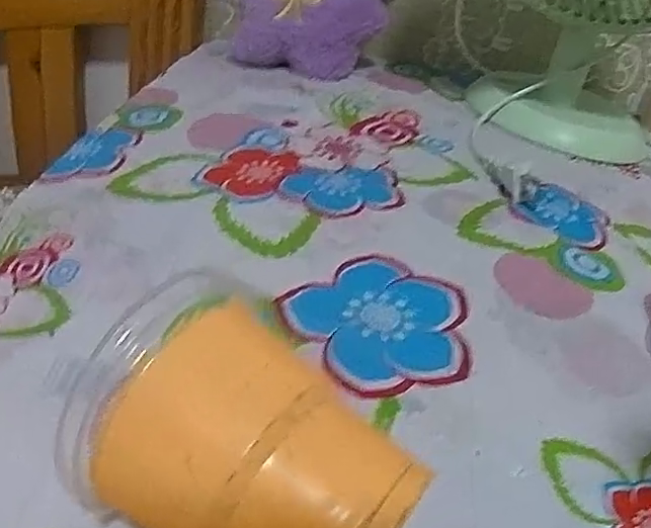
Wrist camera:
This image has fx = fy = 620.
Determine whether pixel (584, 265) or the orange cup @ (245, 479) is closer to the camera.
=> The orange cup @ (245, 479)
Need depth of pixel (66, 80) from the camera. [cm]
=> 65.2 centimeters
Next, the distance between pixel (584, 265) and the orange cup @ (245, 479). [cm]
=> 26.3 centimeters
Which is the closer of the two, pixel (169, 315) or pixel (599, 188)?
=> Pixel (169, 315)
How far off is pixel (352, 526) from pixel (66, 80)? [cm]
=> 66.6 centimeters
Tell me if pixel (367, 175) is farther away than pixel (352, 526).
=> Yep
how far away is pixel (207, 248) from the camera in this shot
[cm]
=> 30.5 centimeters
Q: distance between pixel (599, 188) and pixel (169, 315)? [cm]
=> 37.6 centimeters
